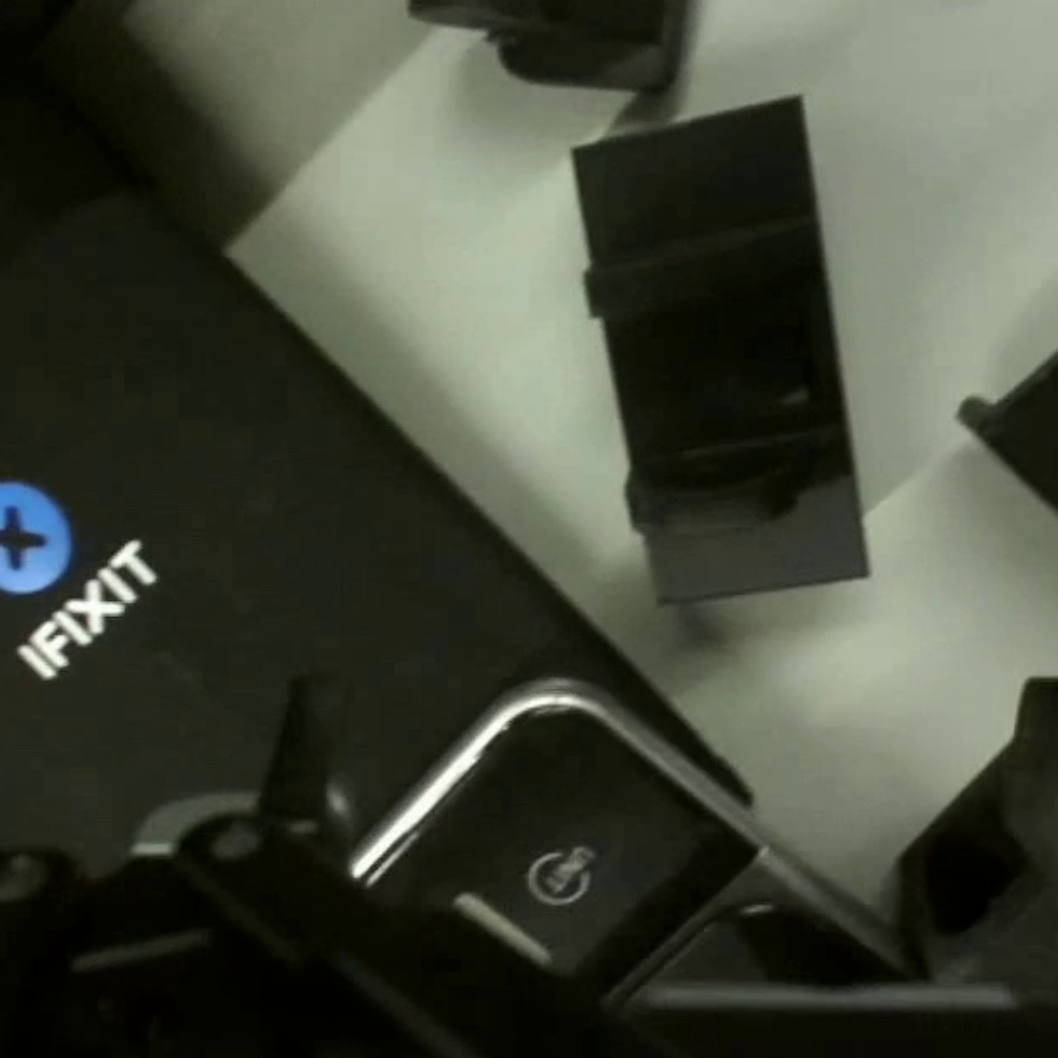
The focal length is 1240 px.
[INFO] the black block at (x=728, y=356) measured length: 7.5 centimeters
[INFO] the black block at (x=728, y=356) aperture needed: 3.4 centimeters
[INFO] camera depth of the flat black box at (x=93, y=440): 21.8 centimeters
